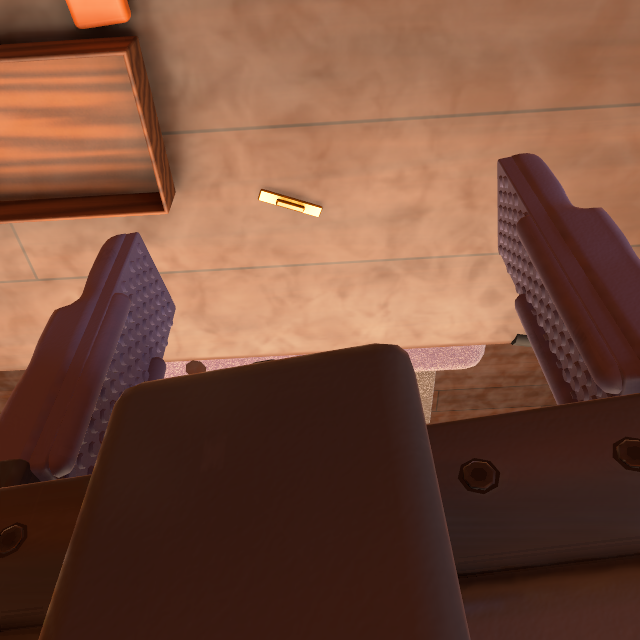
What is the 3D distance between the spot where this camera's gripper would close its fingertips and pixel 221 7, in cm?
26.3

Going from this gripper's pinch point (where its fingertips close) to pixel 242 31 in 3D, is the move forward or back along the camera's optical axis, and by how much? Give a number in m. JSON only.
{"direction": "forward", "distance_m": 0.201}

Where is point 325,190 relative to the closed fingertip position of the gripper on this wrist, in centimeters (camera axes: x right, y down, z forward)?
(0.4, -7.6, 27.6)

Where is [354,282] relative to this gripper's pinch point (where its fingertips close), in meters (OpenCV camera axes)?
(0.029, -0.010, 0.334)

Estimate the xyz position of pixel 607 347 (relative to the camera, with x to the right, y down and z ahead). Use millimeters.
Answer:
(46, 4, 91)

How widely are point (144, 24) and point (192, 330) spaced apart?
258 mm

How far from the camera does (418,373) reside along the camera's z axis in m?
1.666

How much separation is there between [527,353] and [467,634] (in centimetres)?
170.2

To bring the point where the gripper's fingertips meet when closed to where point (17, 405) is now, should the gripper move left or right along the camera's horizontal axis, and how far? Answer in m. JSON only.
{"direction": "left", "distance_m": 0.059}

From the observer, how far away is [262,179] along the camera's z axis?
42.5 cm

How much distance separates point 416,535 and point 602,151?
17.65 inches

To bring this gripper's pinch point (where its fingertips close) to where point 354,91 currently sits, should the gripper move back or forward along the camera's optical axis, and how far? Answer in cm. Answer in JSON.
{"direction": "forward", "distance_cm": 22.7}

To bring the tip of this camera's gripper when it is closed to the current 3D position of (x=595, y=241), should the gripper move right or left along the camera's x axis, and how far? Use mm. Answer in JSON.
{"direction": "right", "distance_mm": 52}

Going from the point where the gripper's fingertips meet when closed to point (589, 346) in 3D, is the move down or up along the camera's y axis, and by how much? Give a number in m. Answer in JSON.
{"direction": "down", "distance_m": 0.027}

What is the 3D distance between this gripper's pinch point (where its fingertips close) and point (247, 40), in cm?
26.1

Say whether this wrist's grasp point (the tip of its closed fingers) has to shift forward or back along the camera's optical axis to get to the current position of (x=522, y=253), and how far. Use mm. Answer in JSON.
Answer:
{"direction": "back", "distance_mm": 26}

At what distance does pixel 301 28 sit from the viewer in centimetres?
35.7

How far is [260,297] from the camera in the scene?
500 millimetres

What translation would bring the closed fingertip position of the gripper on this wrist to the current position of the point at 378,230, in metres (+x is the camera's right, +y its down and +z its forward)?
(0.047, -0.050, 0.300)

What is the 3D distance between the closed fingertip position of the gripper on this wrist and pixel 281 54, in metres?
0.260
